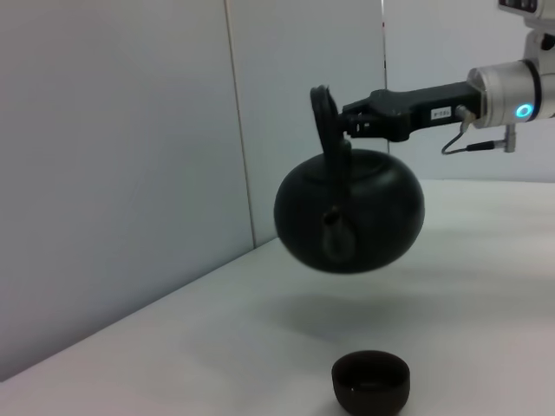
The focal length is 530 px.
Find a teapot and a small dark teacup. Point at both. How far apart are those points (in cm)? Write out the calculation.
Teapot: at (352, 220), depth ≈ 39.4 cm
Small dark teacup: at (370, 382), depth ≈ 37.9 cm
Difference across the image ≈ 11.6 cm
Depth difference = 39.4 - 37.9 = 1.5 cm
Distance = sqrt(difference across the image^2 + depth difference^2) = sqrt(11.6^2 + 1.5^2) = 11.7 cm
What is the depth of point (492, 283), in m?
0.523
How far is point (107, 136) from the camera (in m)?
0.523
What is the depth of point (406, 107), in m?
0.448
